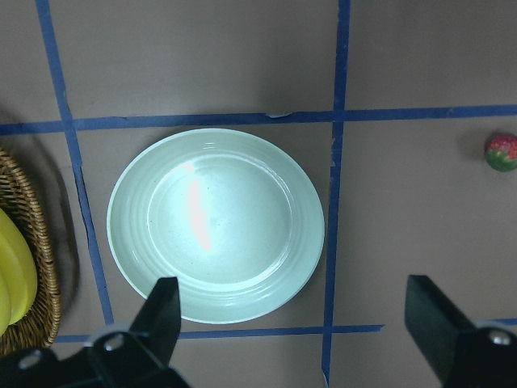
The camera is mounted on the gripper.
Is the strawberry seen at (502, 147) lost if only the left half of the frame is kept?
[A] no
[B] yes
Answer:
B
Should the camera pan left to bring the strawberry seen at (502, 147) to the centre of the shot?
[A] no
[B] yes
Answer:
A
